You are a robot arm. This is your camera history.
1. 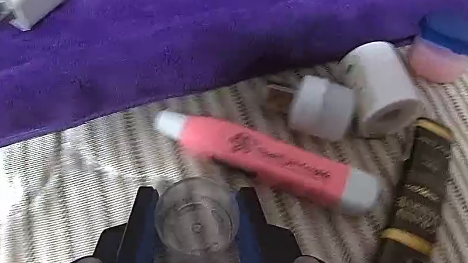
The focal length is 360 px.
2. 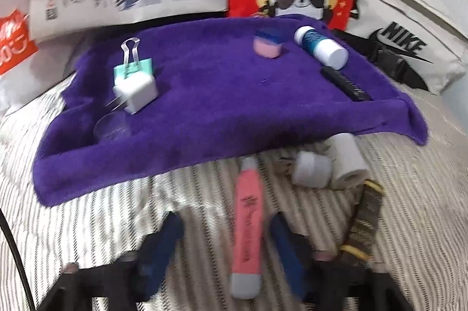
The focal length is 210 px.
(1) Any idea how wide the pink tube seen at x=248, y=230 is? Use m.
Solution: roughly 0.017 metres
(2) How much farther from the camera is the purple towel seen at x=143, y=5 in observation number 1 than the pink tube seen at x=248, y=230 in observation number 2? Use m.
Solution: 0.074 metres
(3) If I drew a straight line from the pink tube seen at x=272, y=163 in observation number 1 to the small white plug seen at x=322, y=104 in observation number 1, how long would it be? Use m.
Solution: roughly 0.029 metres
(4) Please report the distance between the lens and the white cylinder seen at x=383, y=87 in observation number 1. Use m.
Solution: roughly 0.127 metres
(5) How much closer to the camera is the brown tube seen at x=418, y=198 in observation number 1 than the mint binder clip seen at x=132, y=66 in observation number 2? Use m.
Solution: 0.072 metres
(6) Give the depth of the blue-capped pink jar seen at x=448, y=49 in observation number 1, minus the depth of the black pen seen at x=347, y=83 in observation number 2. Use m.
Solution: -0.053 metres
